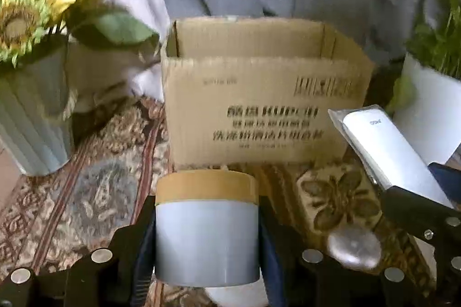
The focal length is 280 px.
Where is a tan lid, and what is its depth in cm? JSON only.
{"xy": [205, 184], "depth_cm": 8.7}
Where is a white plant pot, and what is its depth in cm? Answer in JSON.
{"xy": [444, 108], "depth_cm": 25.3}
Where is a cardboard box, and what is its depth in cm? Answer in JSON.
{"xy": [251, 89], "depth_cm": 27.8}
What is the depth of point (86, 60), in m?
0.407
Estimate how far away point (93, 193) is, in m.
0.311
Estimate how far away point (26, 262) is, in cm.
22.4
